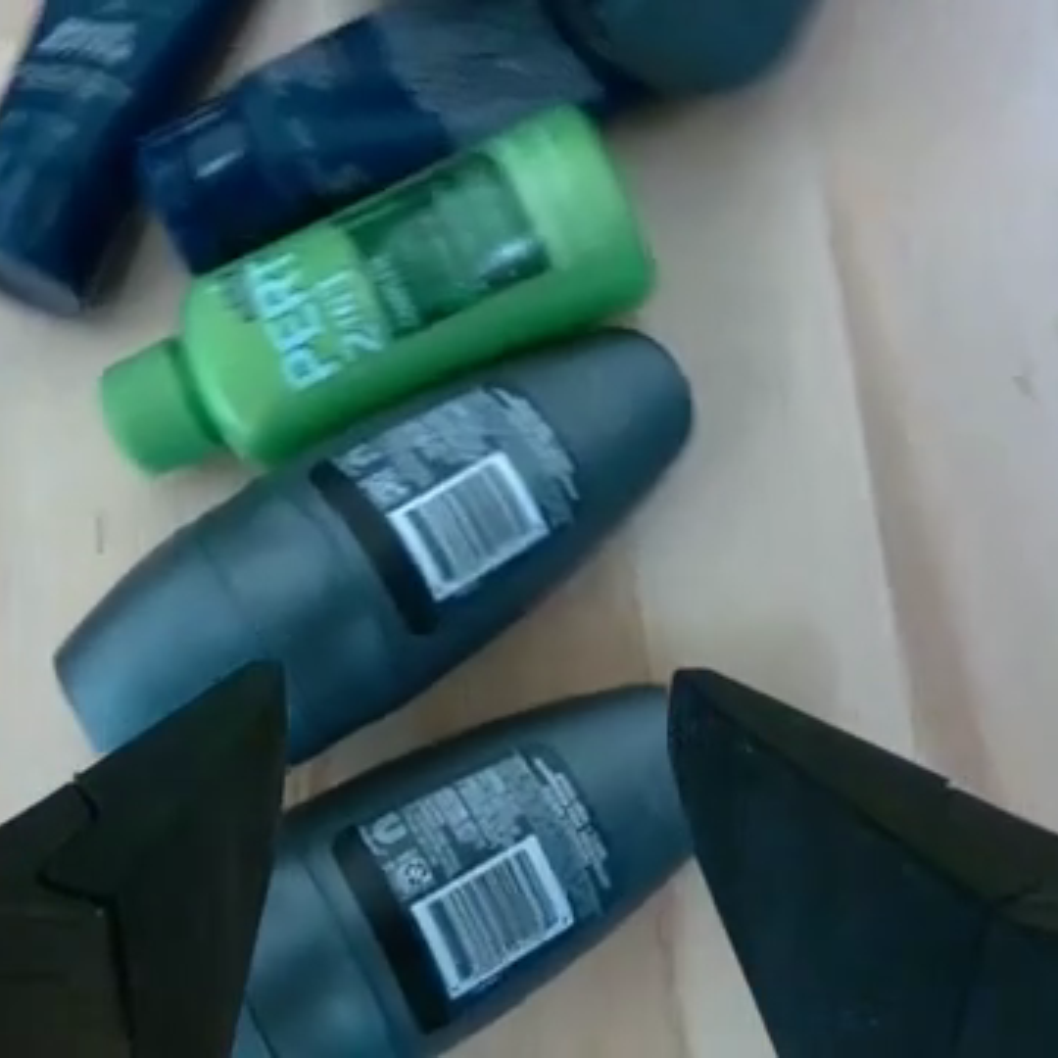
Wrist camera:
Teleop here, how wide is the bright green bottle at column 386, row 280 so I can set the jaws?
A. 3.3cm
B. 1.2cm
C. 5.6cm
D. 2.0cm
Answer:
A
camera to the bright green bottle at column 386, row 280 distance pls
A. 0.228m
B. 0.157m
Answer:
B
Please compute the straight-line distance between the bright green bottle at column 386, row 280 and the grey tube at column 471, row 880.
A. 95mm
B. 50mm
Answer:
A
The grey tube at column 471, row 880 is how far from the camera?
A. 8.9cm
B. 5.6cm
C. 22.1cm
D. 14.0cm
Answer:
D
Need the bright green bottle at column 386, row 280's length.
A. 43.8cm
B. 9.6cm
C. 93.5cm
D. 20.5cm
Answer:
B
